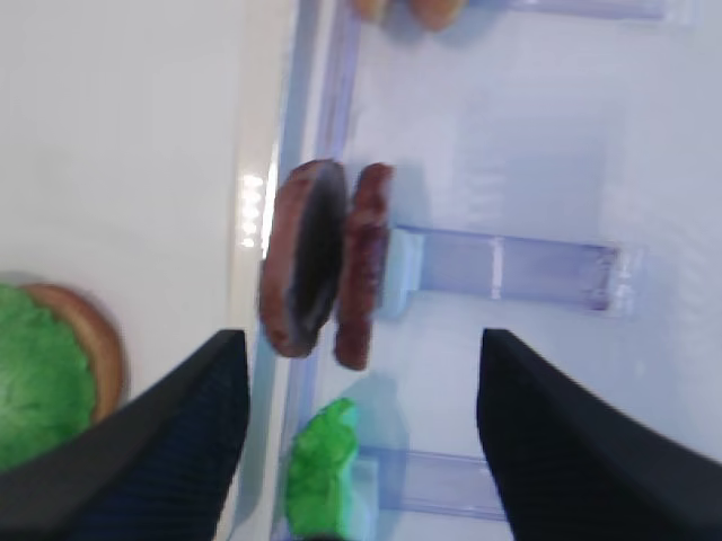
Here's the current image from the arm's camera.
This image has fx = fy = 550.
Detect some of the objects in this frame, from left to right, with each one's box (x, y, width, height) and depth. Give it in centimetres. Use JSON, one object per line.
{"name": "green toy", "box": [0, 284, 96, 188], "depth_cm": 29.3}
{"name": "brown toy bun", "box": [23, 284, 101, 139], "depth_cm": 29.9}
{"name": "brown toy bun", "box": [259, 160, 88, 197], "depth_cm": 21.6}
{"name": "brown toy bun", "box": [335, 163, 59, 208], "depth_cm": 20.8}

